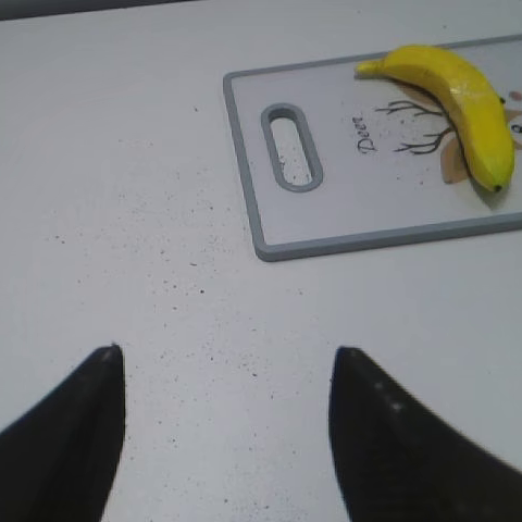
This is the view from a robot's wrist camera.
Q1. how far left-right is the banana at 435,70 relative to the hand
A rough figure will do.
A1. Right 0.18 m

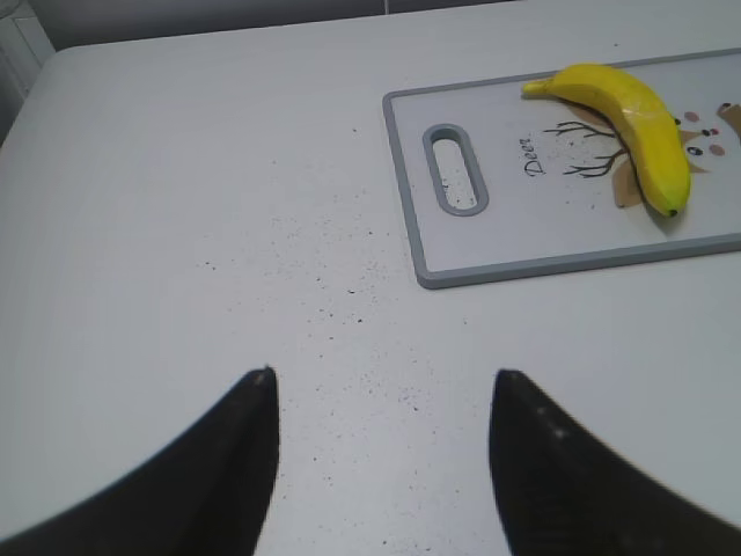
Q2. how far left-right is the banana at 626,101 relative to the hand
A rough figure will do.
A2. Right 0.20 m

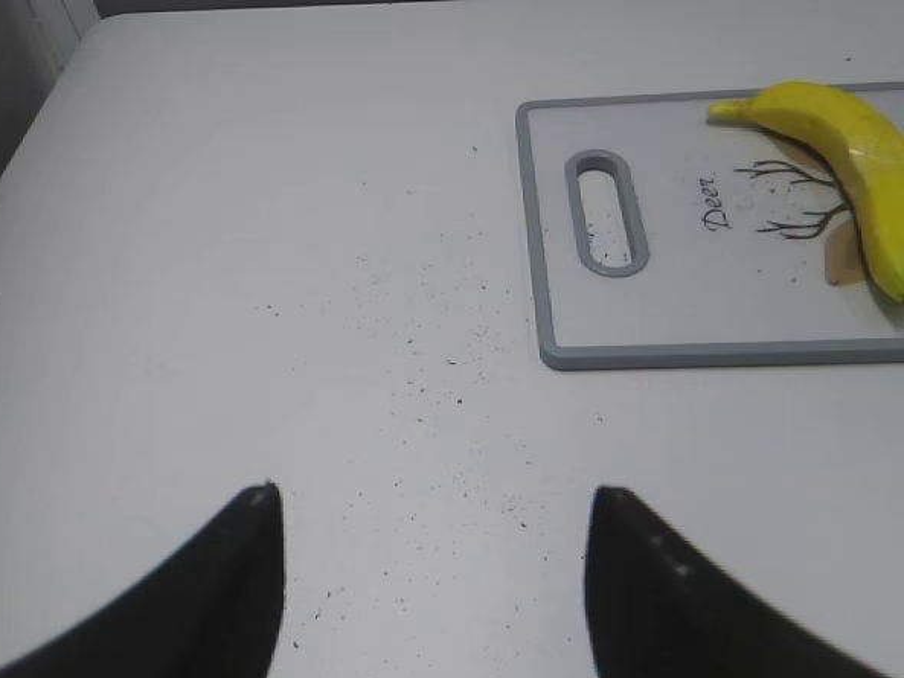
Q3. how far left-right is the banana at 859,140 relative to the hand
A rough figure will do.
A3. Right 0.25 m

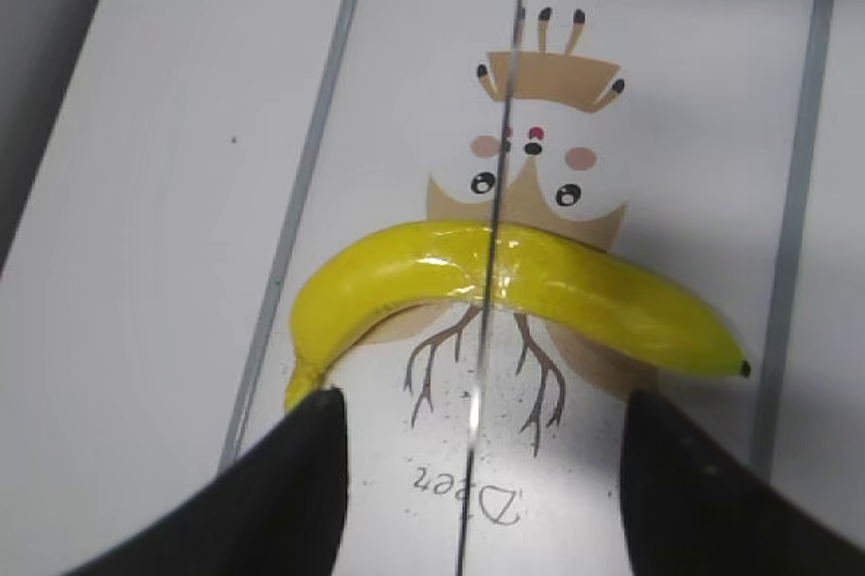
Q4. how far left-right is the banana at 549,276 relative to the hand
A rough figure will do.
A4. Right 0.03 m

